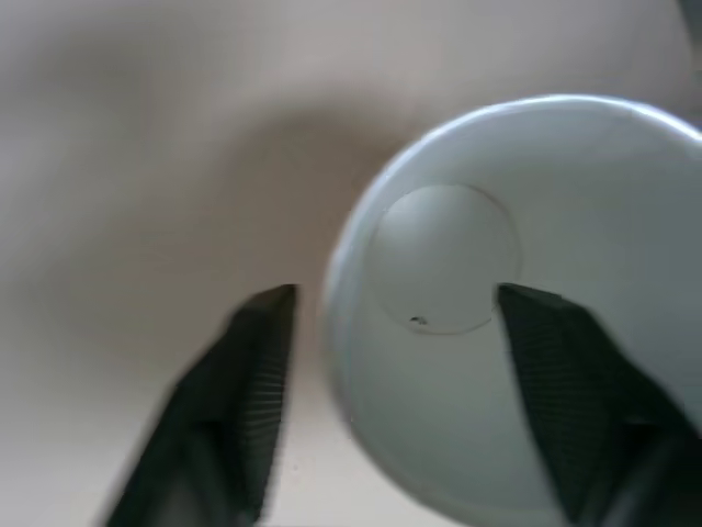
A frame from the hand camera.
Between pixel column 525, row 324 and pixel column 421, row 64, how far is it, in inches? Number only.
3.9
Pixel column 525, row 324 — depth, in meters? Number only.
0.087
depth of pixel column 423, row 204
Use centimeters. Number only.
14.3
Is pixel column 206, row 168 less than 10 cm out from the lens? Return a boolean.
False
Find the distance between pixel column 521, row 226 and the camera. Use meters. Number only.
0.139
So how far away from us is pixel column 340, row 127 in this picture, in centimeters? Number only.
14.5
